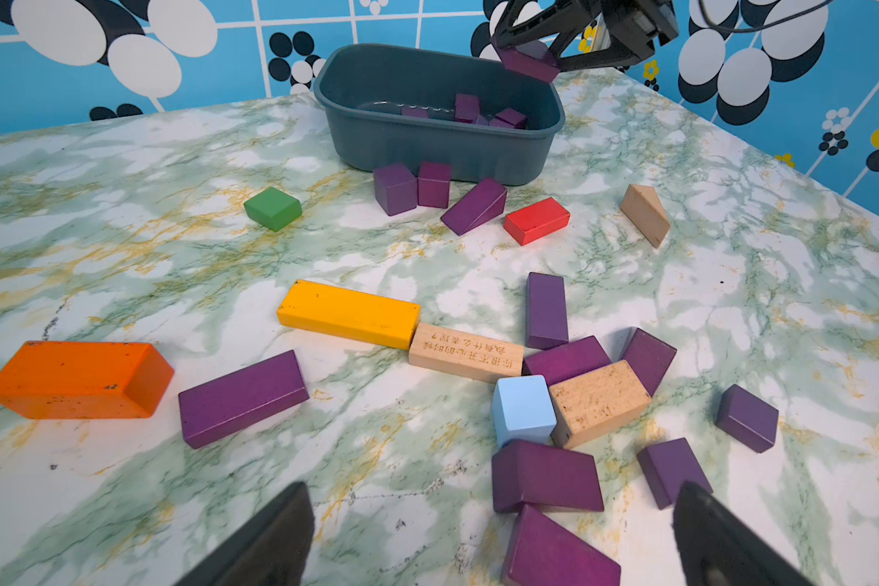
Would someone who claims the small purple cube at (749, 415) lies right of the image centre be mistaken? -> no
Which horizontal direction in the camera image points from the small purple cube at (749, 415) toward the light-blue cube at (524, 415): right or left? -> left
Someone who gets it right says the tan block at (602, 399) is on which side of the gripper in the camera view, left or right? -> right
